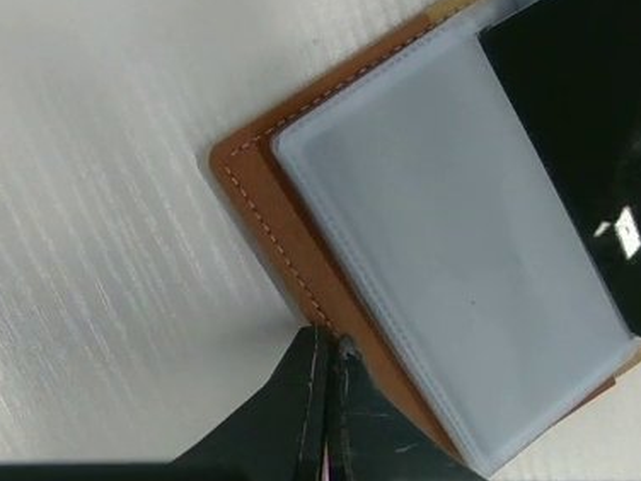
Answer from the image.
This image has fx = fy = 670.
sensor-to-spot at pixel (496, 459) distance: 16 centimetres
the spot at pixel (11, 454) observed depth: 14 centimetres
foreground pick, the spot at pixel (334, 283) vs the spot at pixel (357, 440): the spot at pixel (357, 440)
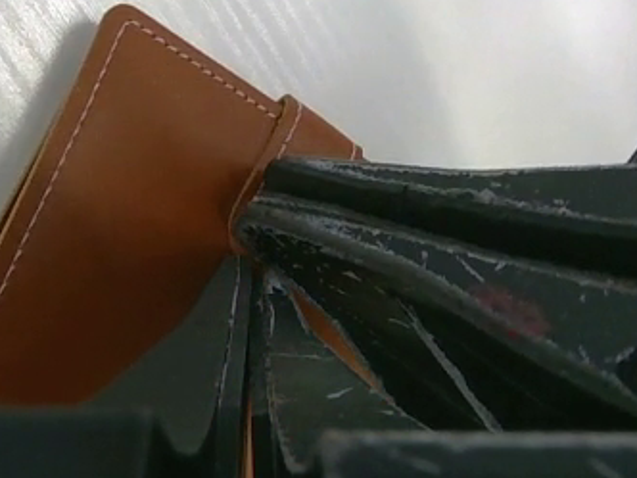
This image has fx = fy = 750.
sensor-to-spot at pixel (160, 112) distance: 15 centimetres
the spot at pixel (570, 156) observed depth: 24 centimetres
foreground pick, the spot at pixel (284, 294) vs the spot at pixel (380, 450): the spot at pixel (380, 450)
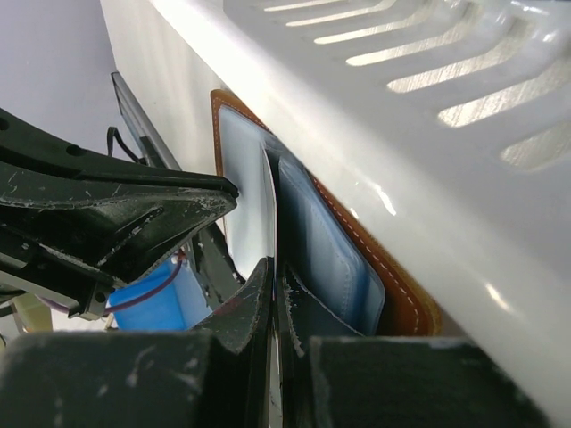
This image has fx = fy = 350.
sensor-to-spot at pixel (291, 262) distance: 14 centimetres
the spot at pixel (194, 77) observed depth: 22 centimetres
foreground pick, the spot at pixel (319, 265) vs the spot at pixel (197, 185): the spot at pixel (319, 265)
